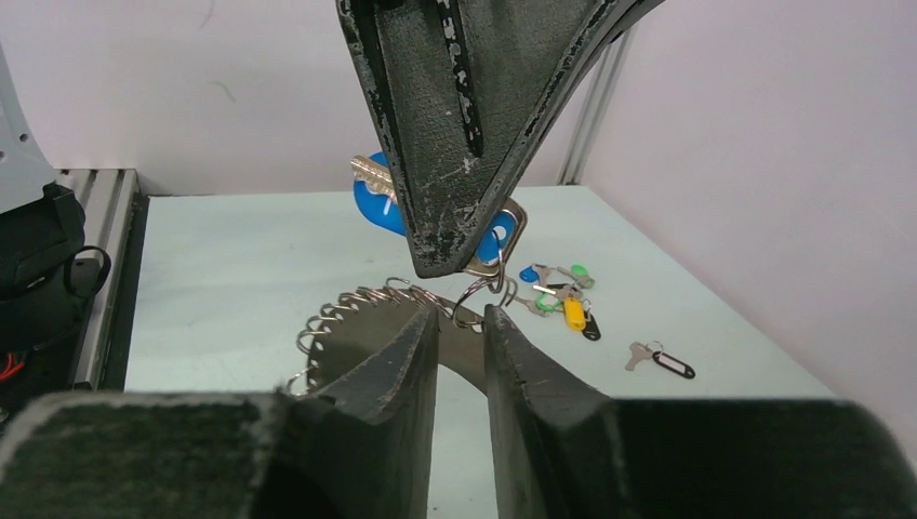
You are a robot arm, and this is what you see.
(1) Swinging the camera to the left, is the small key near column 641, row 351 lost from view earlier or later than the middle of the current shot?
(A) later (B) earlier
Solution: B
(2) Which direction, right or left in the image, do you nudge the blue-headed key near column 373, row 191 to move it nearer the small key near column 641, row 351?
(A) left (B) right
Solution: B
(3) Which of the small key near column 641, row 351 or the blue-headed key near column 373, row 191 would a ball rolled straight from the camera at constant speed take longer to hit, if aimed at each in turn?
(A) the blue-headed key (B) the small key
Solution: B
